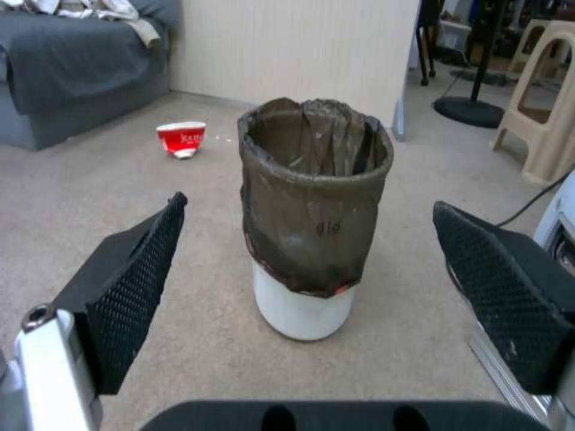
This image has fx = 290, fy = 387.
Query: Need depth of point 403,106 from the camera. (Unit: metres) Number only.
Result: 1.33
Query: Point to the trash can. (Use 'skip' if it's out of view.)
Result: 315,216
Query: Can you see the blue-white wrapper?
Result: no
